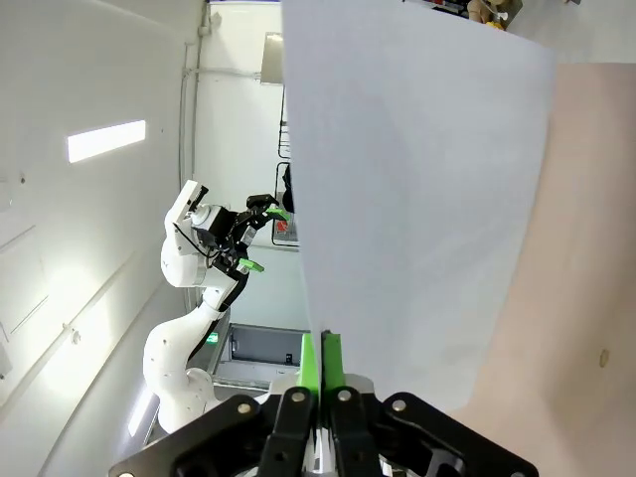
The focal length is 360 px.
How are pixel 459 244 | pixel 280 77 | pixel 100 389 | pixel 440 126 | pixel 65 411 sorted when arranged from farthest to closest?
pixel 280 77 > pixel 100 389 > pixel 65 411 > pixel 459 244 > pixel 440 126

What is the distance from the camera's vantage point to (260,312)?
482.3 centimetres

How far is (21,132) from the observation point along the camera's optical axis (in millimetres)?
1391

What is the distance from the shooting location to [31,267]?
1618 mm

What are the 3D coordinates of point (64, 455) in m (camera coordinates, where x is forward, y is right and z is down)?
(1.783, -1.834, 1.495)

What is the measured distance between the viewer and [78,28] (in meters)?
1.62

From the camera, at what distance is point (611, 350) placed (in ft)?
0.69

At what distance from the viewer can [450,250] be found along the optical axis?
0.553 feet

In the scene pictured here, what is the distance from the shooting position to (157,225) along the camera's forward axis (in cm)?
351.0

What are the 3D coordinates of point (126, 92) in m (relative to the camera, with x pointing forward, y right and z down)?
(2.480, -1.592, -1.281)

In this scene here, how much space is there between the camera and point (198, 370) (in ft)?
2.99

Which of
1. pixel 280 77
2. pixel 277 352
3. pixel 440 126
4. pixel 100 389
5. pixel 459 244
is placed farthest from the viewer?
pixel 277 352

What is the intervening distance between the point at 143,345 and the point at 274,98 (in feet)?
9.76

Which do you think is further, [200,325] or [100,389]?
[100,389]

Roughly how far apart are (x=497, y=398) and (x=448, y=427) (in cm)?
37.7

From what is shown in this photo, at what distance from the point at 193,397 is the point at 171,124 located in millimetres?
3394

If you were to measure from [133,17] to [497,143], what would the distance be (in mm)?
3196

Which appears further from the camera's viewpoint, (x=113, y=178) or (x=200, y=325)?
(x=113, y=178)

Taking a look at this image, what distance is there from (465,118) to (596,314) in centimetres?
22.6

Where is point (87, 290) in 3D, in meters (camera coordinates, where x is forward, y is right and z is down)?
(2.292, -1.734, 0.322)

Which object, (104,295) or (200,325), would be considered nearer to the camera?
(200,325)

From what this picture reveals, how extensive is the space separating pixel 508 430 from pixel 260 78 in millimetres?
3960

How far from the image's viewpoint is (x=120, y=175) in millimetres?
2634
